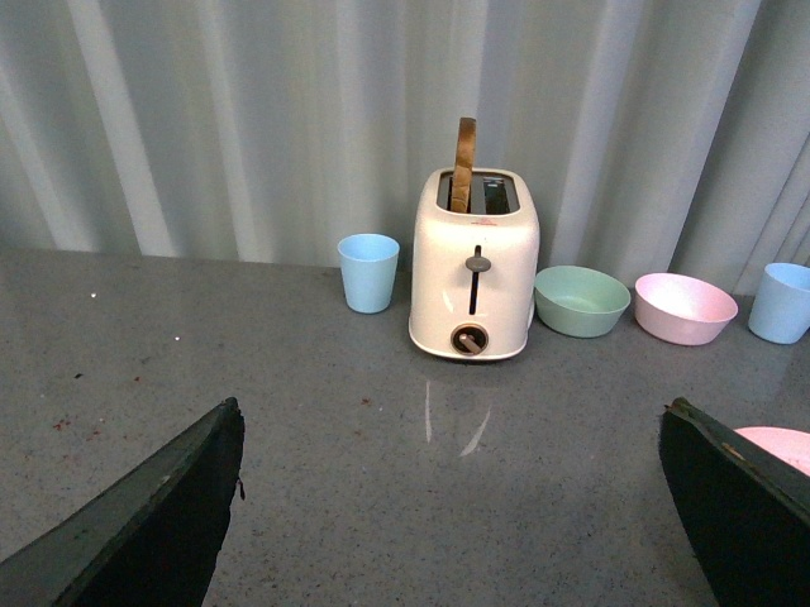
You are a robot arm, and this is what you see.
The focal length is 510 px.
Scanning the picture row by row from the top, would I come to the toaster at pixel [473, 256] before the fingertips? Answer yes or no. yes
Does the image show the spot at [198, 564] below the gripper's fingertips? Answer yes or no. yes
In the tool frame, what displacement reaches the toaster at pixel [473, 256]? 5.9 centimeters right, 13.0 centimeters down, 37.3 centimeters forward
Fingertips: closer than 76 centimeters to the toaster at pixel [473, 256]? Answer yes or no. yes
